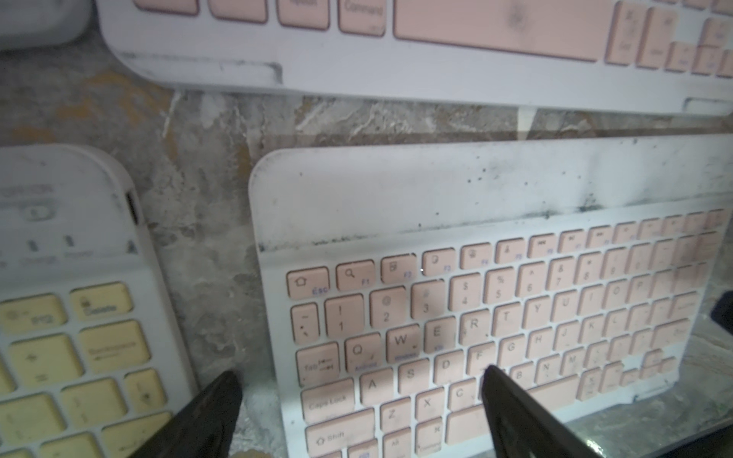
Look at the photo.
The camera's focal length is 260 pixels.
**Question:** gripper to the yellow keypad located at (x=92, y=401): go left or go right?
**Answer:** The yellow keypad located at (x=92, y=401)? left.

